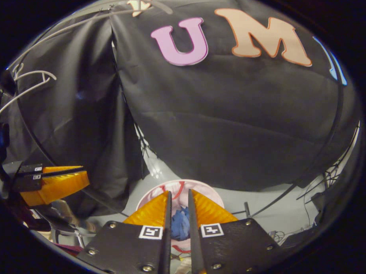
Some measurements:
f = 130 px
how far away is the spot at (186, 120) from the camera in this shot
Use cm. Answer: about 63.8 centimetres
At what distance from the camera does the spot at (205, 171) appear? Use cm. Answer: about 77.0 centimetres
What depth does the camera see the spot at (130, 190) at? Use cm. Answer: about 84.5 centimetres
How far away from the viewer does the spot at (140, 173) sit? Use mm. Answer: about 908 millimetres
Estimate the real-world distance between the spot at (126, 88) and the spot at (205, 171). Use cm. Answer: about 78.5 centimetres
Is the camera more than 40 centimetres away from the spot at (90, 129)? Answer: yes
